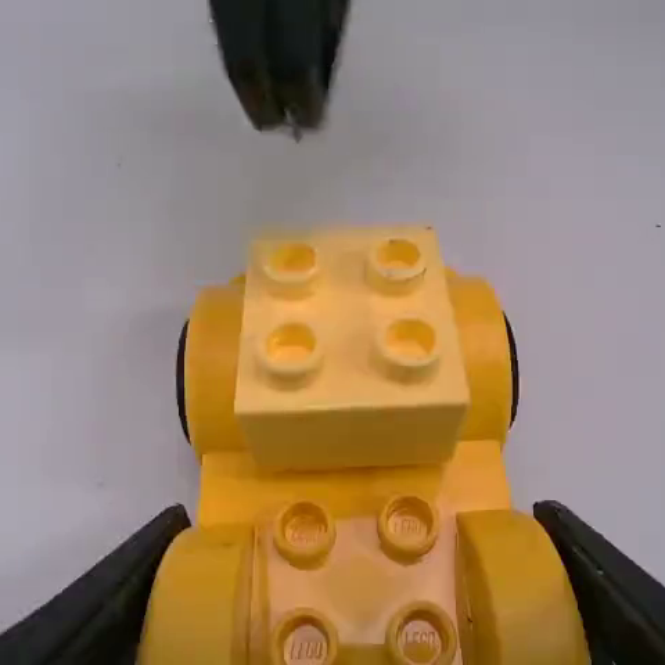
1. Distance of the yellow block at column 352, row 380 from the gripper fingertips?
3.4 centimeters.
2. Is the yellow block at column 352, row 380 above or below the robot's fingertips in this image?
Above.
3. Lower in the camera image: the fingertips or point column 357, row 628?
Point column 357, row 628.
